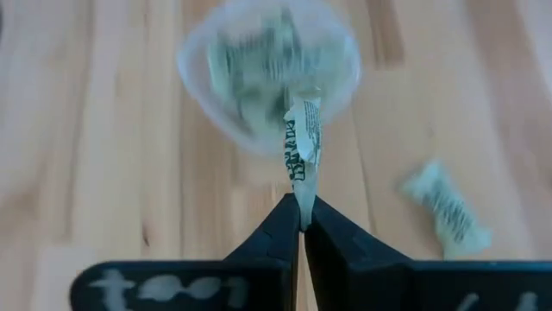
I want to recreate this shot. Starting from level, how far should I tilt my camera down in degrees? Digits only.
74
